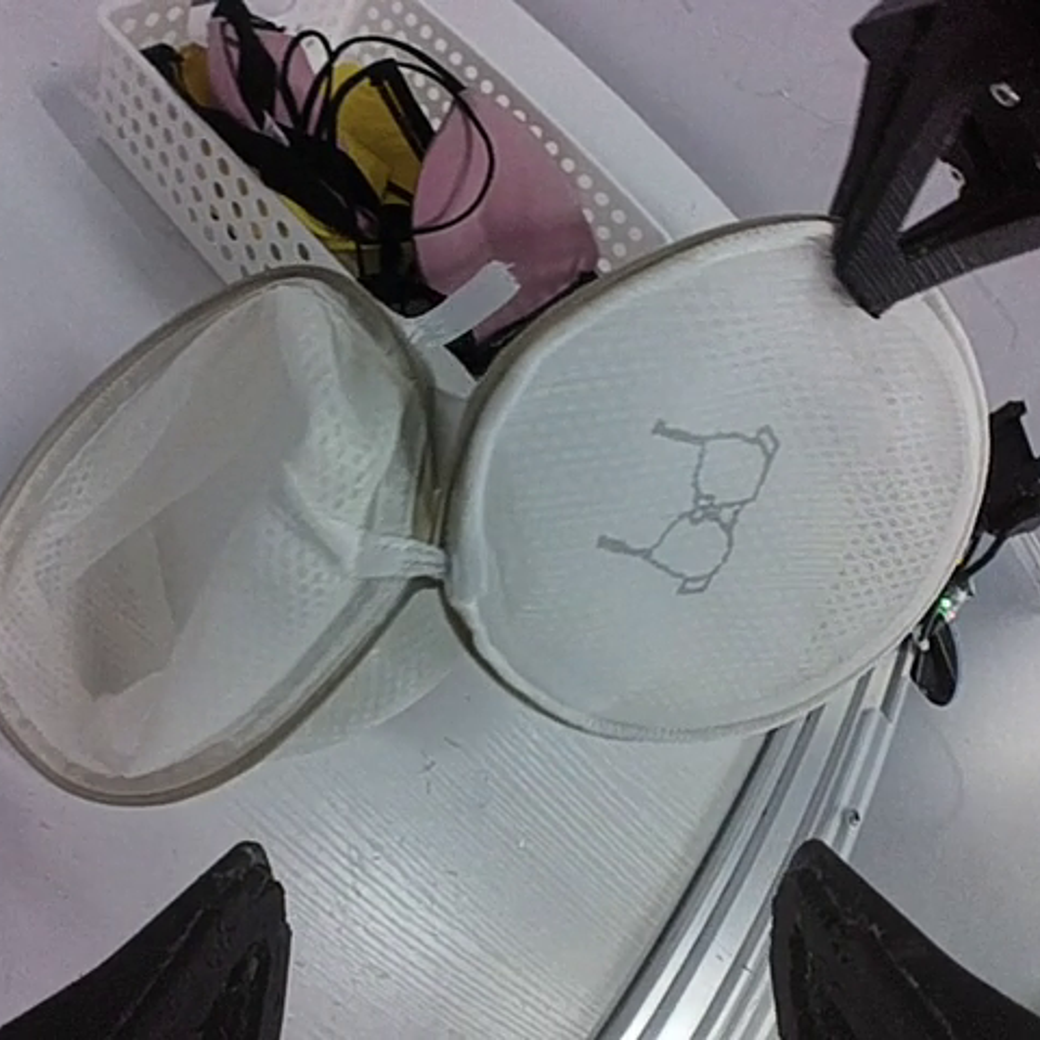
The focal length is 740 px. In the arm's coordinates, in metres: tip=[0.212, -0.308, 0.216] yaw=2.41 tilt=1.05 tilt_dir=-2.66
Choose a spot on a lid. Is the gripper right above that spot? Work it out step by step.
Lid: pixel (718, 488)
Where the gripper would land: (259, 871)
Gap right in the picture: about 0.071 m
Gap up in the picture: about 0.097 m
Picture right, in the arm's axes = (cos(yaw), sin(yaw)) = (cos(2.41), sin(2.41)) = (-0.744, 0.668)
Picture up, in the arm's axes = (-sin(yaw), cos(yaw)) = (-0.668, -0.744)
Move = gap right * picture right + gap up * picture up = 0.071 * (-0.744, 0.668) + 0.097 * (-0.668, -0.744) = (-0.118, -0.025) m
New position = tip + move = (0.212, -0.308) + (-0.118, -0.025) = (0.094, -0.333) m
Distance to move = sqrt((-0.118)^2 + (-0.025)^2) = 0.121 m
Lined up (within 0.02 m)? 0.121 >= 0.02, so no
